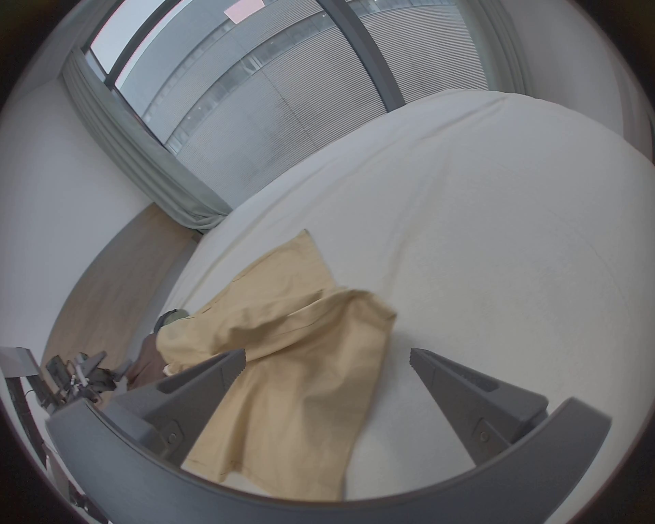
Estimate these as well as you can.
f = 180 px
> Is the spot at 344,203 nearer to the camera than the spot at 272,120, or the other way round?
the spot at 344,203
> Of the spot at 391,265 and the spot at 357,141, which sits deeper in the scene?
the spot at 357,141
> depth of the spot at 210,230
In m, please.
1.148 metres
